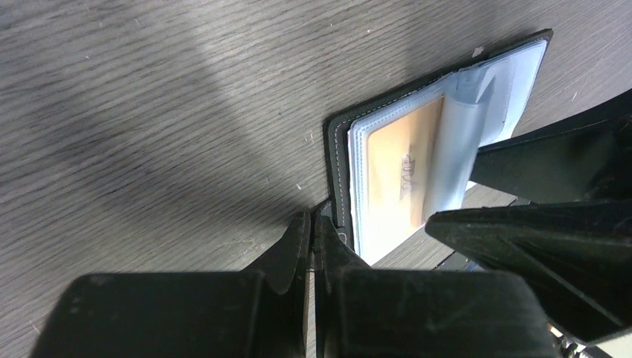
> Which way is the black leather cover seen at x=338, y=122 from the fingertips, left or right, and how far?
1.3 cm right.
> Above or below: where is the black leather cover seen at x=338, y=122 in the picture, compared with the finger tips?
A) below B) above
B
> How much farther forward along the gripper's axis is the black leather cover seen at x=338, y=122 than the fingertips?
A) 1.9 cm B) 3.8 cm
A
